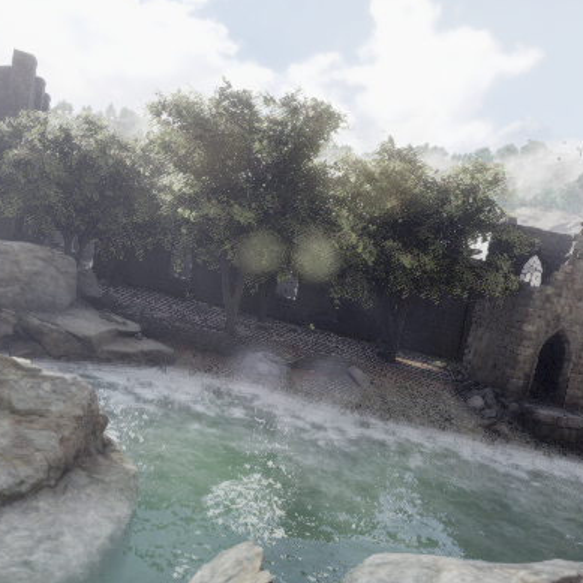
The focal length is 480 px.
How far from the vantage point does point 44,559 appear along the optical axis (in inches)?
291

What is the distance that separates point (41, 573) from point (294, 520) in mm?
6720

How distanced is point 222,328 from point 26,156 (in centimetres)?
1166

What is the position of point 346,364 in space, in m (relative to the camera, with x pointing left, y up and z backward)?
(-2.72, -3.63, -23.34)

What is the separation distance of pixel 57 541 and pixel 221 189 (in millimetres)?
16234

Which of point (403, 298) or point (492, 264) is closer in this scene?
point (492, 264)

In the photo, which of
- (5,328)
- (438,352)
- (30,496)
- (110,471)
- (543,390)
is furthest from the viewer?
(438,352)

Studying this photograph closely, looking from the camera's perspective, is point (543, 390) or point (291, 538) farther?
point (543, 390)

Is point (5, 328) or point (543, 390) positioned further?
point (543, 390)

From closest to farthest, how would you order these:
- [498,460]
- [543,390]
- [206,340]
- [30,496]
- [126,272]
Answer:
[30,496] → [498,460] → [206,340] → [543,390] → [126,272]

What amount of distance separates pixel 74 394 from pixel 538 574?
10.2 meters

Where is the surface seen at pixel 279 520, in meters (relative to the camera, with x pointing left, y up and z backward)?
(0.31, -6.00, -12.29)

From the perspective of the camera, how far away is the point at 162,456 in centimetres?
1398

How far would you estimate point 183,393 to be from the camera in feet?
58.4

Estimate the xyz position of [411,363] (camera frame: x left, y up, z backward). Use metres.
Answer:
(-7.31, -4.43, -29.07)

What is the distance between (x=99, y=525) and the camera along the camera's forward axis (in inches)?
329

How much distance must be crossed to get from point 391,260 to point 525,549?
13.6 m

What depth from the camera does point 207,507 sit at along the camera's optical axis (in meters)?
12.2

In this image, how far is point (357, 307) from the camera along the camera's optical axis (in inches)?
1494

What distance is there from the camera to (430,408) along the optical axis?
883 inches

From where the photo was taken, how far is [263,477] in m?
14.3

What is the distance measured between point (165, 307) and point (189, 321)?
11.3 feet

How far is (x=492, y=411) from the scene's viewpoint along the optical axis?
77.7 feet
